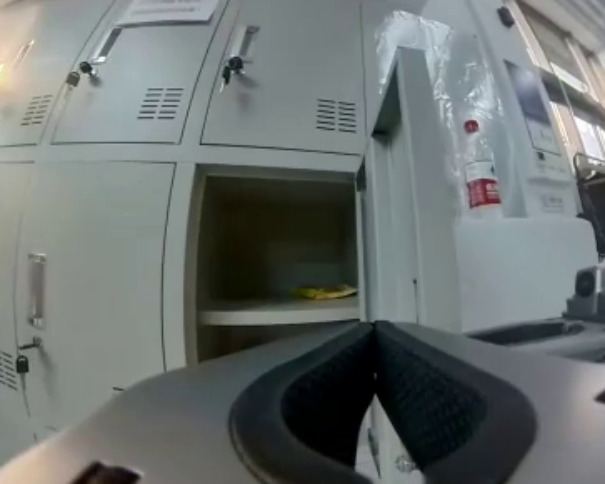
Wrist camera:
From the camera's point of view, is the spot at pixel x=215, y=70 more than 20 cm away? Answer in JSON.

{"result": true}

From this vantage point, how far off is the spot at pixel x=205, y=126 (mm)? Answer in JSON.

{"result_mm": 366}

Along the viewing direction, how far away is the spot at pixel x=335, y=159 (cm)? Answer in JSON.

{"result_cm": 37.2}

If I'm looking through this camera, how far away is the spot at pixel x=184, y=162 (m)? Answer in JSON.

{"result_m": 0.358}

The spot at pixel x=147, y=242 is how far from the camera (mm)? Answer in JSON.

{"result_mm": 343}

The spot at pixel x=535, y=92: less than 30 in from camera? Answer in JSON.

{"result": false}

